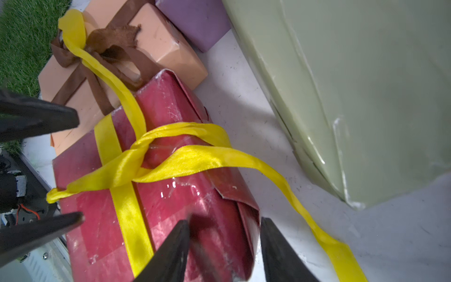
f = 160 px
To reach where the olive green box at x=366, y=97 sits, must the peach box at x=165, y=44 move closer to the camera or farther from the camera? Closer.
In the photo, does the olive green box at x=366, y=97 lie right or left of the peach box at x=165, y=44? Right.
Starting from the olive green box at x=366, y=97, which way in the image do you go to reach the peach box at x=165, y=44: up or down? Up.
